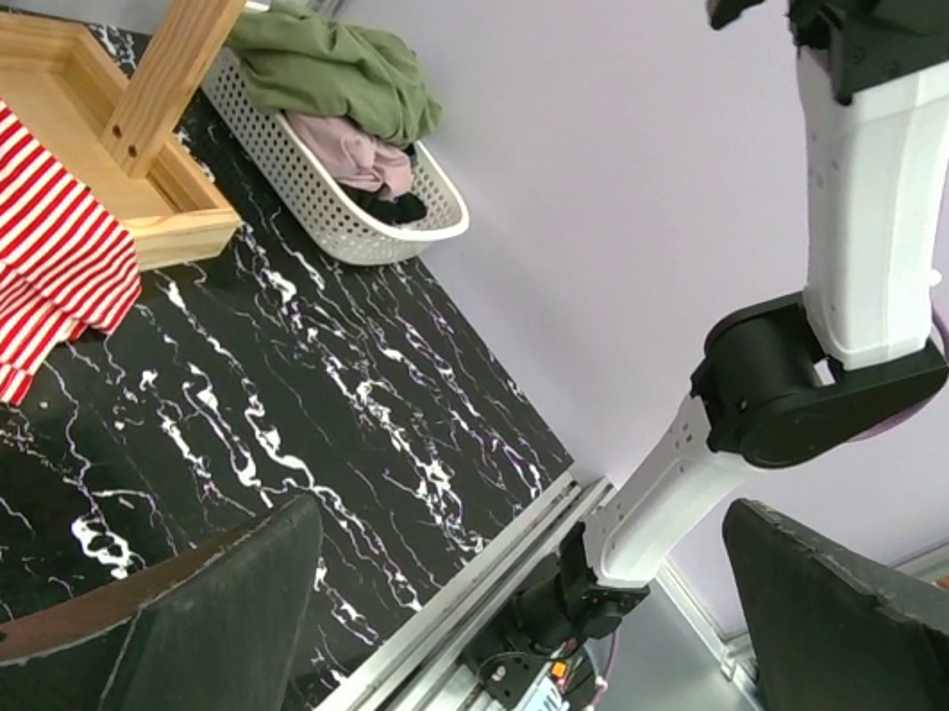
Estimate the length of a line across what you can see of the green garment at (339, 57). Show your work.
Actual size ≈ 9.2 cm
Opposite edges: (325, 114), (347, 26)
Size in the image = √((347 − 325)² + (114 − 26)²) = 91 px
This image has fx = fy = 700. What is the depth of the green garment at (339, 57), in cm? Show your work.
Distance from the camera = focal length × actual size ÷ size in the image = 700 × 9.2 ÷ 91 = 70.8 cm
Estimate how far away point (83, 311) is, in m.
0.524
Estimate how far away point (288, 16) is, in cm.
70.1
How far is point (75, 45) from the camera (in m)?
0.640
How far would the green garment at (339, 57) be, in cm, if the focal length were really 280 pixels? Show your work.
Distance from the camera = focal length × actual size ÷ size in the image = 280 × 9.2 ÷ 91 = 28.3 cm
